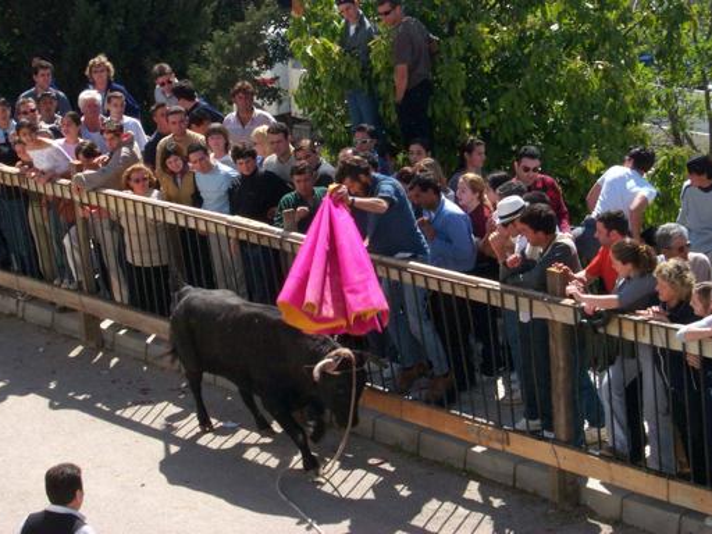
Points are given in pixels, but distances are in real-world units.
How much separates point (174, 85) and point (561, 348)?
6164 millimetres

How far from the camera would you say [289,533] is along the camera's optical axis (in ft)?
28.9

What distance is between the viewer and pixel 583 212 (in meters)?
14.6

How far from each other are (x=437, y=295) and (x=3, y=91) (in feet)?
36.3

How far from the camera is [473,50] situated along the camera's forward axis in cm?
1395

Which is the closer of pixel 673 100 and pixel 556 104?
pixel 556 104

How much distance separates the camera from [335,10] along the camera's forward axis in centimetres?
1423

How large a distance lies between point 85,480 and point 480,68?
641cm

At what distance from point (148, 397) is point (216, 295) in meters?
1.41

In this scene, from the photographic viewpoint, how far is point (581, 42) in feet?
47.1

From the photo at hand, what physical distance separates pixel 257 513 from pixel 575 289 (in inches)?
94.5

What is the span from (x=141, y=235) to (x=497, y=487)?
3.62 meters

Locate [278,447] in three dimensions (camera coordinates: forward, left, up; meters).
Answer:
(10.05, 0.52, -1.22)

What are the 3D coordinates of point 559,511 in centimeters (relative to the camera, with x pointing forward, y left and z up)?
(885, -122, -146)

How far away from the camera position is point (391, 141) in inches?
565

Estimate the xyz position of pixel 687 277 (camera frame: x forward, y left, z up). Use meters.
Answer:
(8.13, -1.82, -0.06)

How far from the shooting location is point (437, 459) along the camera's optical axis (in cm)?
966

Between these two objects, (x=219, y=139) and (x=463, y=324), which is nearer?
(x=463, y=324)

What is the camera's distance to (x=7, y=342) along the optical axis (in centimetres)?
1235

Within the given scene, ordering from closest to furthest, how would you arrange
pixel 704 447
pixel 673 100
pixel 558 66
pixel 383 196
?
1. pixel 704 447
2. pixel 383 196
3. pixel 558 66
4. pixel 673 100

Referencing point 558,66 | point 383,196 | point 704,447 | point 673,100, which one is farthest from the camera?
point 673,100

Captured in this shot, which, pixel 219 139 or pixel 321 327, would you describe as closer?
pixel 321 327

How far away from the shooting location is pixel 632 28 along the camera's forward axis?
14813 mm
